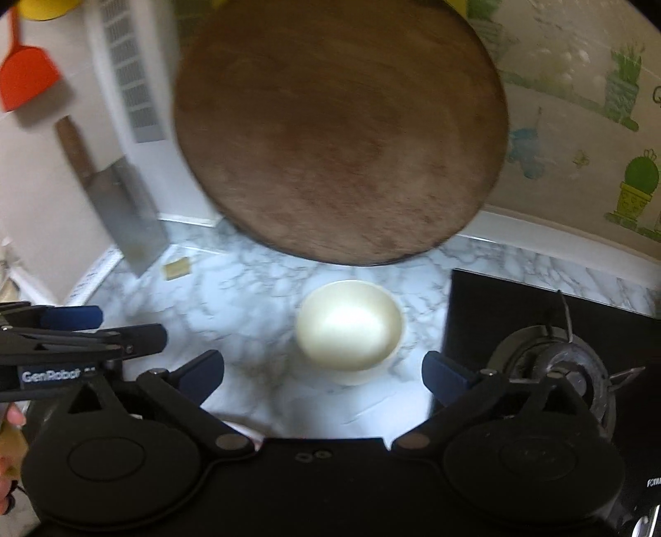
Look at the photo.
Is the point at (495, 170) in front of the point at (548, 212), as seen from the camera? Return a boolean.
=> true
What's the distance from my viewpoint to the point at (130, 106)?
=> around 330 millimeters
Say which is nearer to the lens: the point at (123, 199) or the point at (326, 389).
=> the point at (326, 389)
